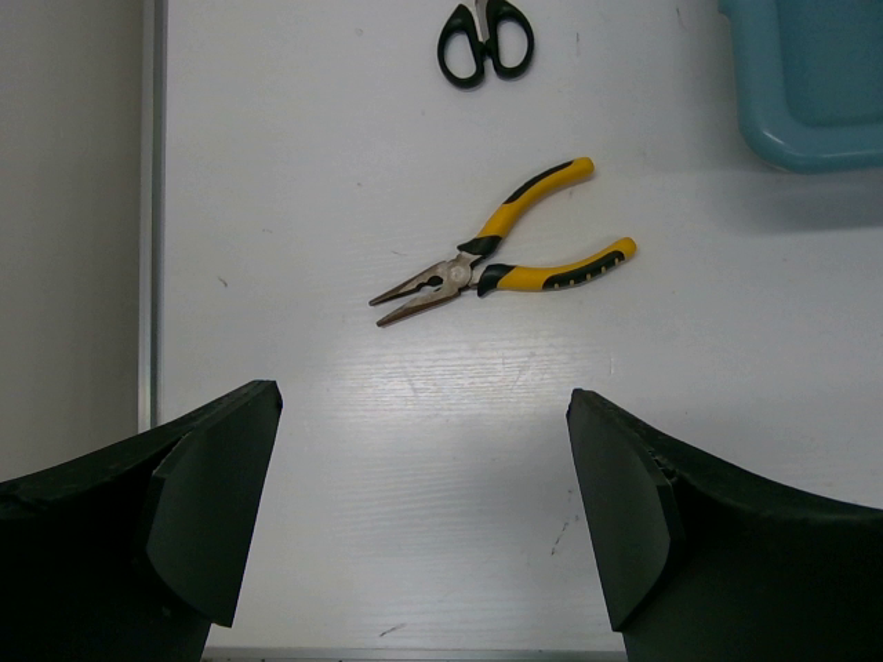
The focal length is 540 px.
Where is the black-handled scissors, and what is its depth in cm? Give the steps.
Pixel: (489, 42)
Endpoints: (438, 52), (532, 31)
Size in the image = √((532 − 438)² + (52 − 31)²) = 96 px
True size ≈ 6.4 cm
Depth = focal length × true size / size in the image = 540 × 6.4 / 96 = 36.0 cm
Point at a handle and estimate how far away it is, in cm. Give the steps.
Pixel: (501, 276)
Endpoints: (478, 286), (633, 254)
Size in the image = √((633 − 478)² + (286 − 254)²) = 158 px
True size ≈ 9.4 cm
Depth = focal length × true size / size in the image = 540 × 9.4 / 158 = 32.1 cm
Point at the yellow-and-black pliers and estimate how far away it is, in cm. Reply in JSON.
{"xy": [449, 276], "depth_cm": 33.7}
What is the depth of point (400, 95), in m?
0.369
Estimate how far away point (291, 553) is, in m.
0.342
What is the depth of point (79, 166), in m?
0.383
